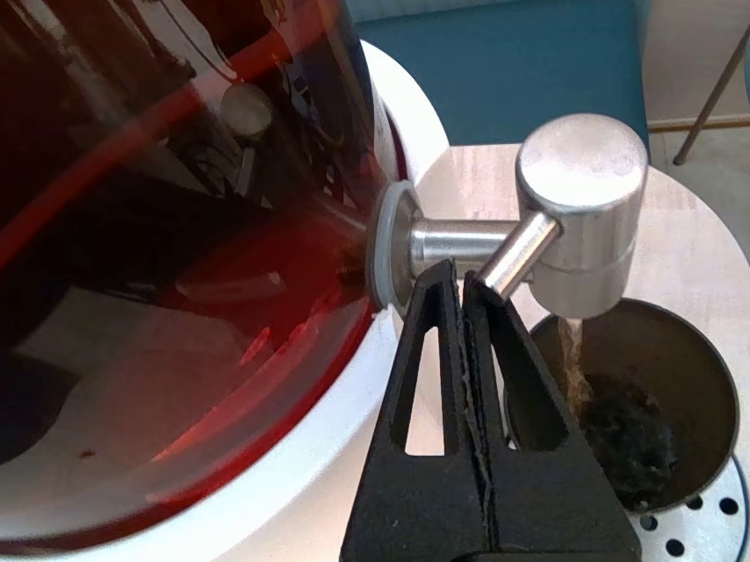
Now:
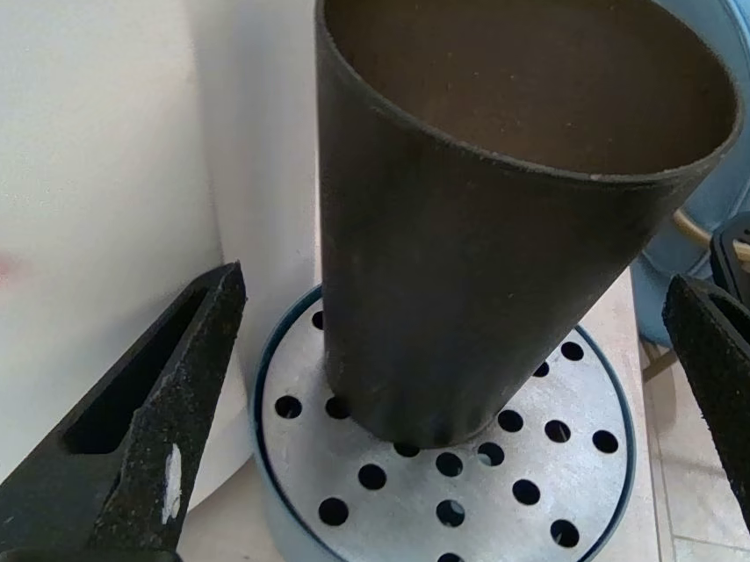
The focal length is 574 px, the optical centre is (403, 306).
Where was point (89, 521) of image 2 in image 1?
on the gripper
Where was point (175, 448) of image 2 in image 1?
on the gripper
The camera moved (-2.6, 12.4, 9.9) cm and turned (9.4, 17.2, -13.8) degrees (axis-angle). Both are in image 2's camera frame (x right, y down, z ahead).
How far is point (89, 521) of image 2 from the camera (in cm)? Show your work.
Same point in image 1: it moves with the camera, so can't triangulate
Depth by eye ≈ 6.7 cm
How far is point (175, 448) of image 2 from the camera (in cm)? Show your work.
Same point in image 1: it moves with the camera, so can't triangulate
Depth by eye ≈ 9.2 cm
